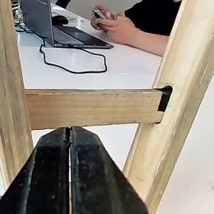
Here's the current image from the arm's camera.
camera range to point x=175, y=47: 18.9 cm
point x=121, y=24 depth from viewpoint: 99.2 cm
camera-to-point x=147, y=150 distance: 20.1 cm
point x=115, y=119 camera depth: 17.2 cm
